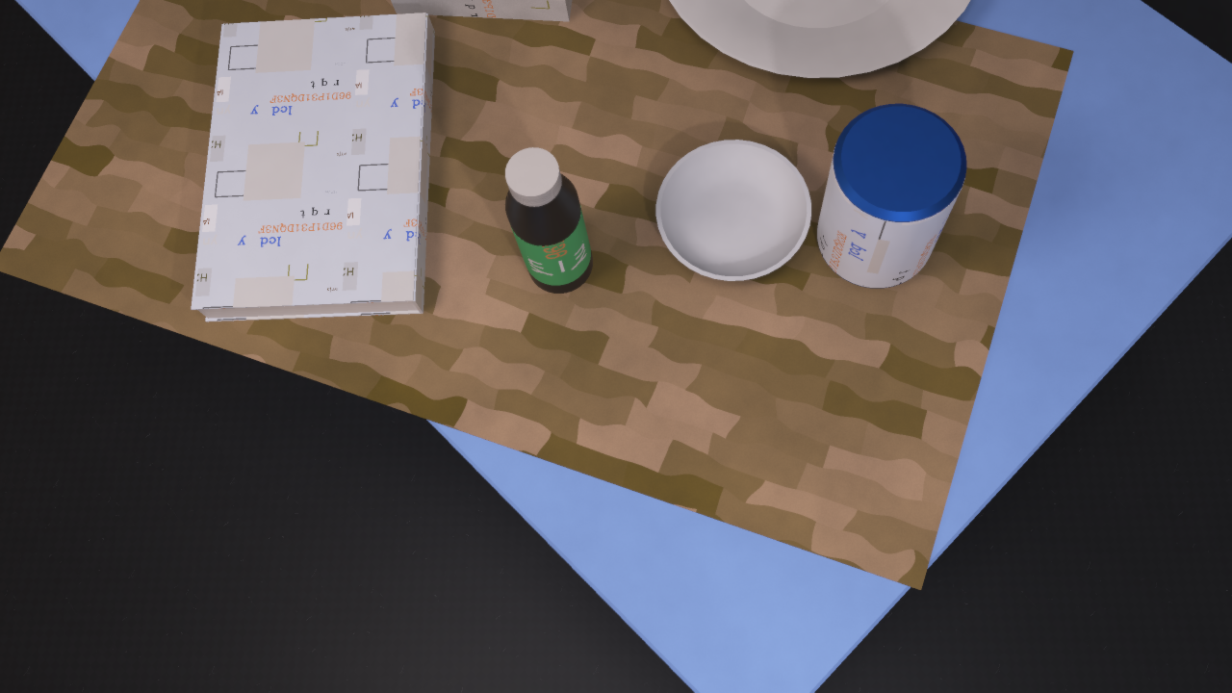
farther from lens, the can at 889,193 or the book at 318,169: The book.
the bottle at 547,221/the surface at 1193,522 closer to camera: The bottle at 547,221.
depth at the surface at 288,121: 78.8cm.
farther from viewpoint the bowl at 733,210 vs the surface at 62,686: The surface at 62,686.
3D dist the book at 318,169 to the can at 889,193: 37.4cm.
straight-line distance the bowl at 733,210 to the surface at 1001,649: 76.5cm.
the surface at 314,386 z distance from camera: 145.3cm.
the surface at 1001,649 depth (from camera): 129.5cm.
